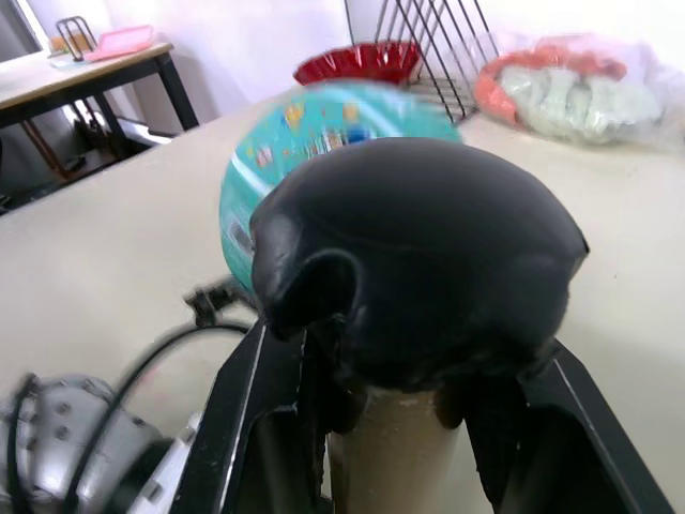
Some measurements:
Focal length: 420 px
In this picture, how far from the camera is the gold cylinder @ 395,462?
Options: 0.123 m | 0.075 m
0.075 m
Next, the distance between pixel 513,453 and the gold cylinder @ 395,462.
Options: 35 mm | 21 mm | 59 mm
21 mm
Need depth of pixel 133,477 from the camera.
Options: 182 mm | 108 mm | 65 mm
182 mm
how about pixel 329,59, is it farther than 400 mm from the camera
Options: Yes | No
Yes
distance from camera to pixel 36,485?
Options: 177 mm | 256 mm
177 mm
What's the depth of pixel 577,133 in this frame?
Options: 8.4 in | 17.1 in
17.1 in
